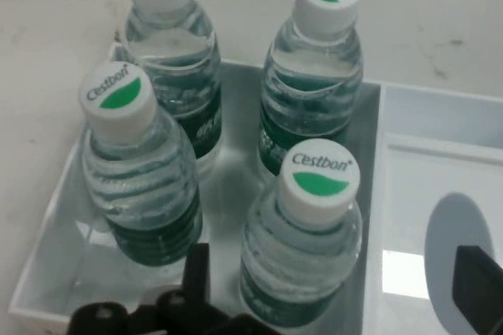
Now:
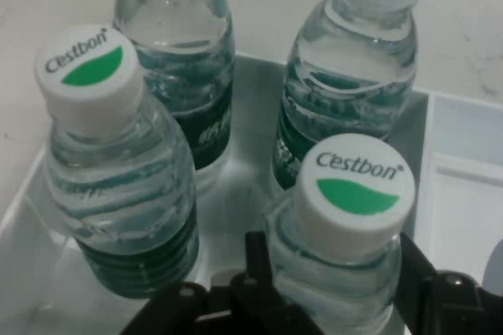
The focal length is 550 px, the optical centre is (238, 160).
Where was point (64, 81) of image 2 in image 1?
[101, 106]
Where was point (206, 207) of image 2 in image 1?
[206, 188]
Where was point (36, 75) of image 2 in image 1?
[81, 102]
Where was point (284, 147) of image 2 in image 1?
[266, 136]
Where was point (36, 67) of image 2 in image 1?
[80, 97]
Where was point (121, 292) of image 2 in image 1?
[143, 261]
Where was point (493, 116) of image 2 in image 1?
[434, 99]
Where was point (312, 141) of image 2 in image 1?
[287, 132]
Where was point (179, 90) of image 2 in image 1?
[178, 98]
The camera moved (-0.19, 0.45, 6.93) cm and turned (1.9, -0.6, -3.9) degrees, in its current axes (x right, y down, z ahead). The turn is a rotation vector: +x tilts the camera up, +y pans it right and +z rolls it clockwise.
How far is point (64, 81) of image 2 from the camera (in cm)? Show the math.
Match in image 1: (101, 106)
Lens distortion: small
With the camera's turn undone = (101, 106) rotated by (-1.9, 0.6, 3.9) degrees = (111, 116)
Parallax in x = 111 - 64 = 47 px
Pixels from centre = 111 - 238 = -127 px
Depth = (focal length * move right - pixels from centre * move ahead) / parallax = (550 * (-0.19) - (-127) * 6.93) / 47 = (-104.5 - (-880.11)) / 47 = 775.61 / 47 = 16.5 cm
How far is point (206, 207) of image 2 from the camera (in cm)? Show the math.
Match in image 1: (206, 188)
Lens distortion: small
With the camera's turn undone = (206, 188) rotated by (-1.9, 0.6, 3.9) degrees = (209, 204)
Parallax in x = 209 - 206 = 3 px, too small to triangulate
Depth by eye: about 35.5 cm
